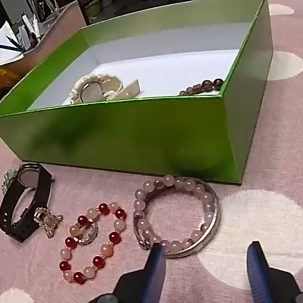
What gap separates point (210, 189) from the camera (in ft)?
0.572

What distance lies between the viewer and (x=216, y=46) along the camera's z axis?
0.318 m

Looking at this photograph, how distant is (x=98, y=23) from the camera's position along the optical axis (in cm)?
36.4

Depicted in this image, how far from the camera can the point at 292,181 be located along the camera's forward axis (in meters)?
0.163

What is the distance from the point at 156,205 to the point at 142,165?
0.110 feet

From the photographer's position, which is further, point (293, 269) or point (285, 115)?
point (285, 115)

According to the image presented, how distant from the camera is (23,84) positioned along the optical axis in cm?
31.5

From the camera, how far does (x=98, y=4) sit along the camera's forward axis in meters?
3.020

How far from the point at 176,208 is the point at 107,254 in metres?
0.058

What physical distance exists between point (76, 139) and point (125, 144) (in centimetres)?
5.1

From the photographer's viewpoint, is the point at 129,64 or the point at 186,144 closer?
the point at 186,144

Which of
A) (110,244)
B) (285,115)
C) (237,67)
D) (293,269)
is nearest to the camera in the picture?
(293,269)

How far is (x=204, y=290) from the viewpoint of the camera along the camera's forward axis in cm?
13.8

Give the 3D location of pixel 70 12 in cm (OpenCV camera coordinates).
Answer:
(-19.9, -31.7, 54.0)

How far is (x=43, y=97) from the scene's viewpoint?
1.133ft

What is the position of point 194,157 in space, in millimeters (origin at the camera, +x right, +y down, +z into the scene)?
(28, 4, 174)

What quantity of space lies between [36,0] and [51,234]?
0.568 metres
